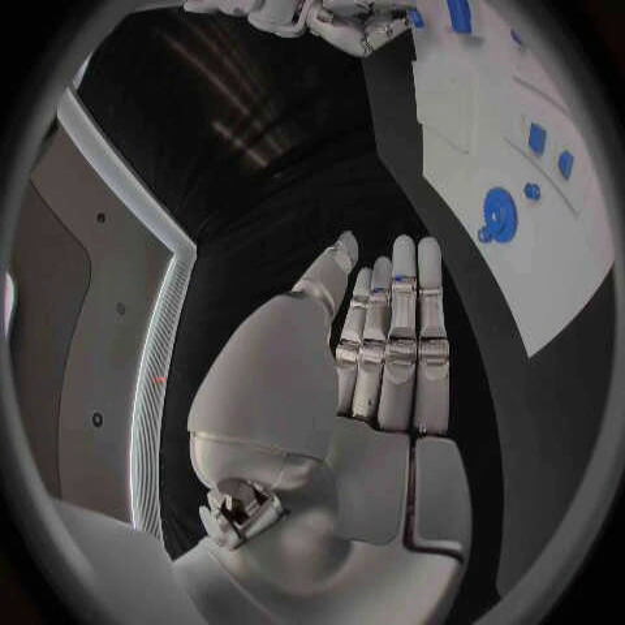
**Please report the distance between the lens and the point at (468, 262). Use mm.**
The point at (468, 262) sits about 267 millimeters away.

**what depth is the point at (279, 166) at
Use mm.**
About 1153 millimeters.

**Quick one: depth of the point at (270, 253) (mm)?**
The camera is 919 millimeters from the point at (270, 253).

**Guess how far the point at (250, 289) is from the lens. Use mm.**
897 millimeters, roughly.

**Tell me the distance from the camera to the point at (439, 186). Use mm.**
287 millimeters, roughly.

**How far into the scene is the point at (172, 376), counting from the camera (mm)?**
Close to 1002 millimeters.

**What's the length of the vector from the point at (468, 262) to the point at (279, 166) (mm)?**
About 1331 millimeters, straight-line.

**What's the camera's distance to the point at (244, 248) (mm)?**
Approximately 1057 millimeters.

